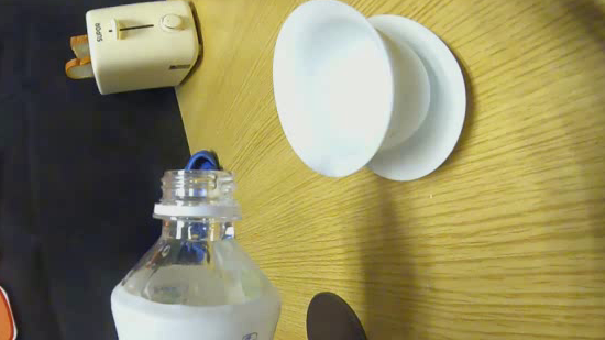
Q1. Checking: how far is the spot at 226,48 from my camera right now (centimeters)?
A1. 39cm.

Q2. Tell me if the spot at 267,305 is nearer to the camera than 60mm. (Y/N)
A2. N.

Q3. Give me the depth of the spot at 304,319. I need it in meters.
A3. 0.30m.

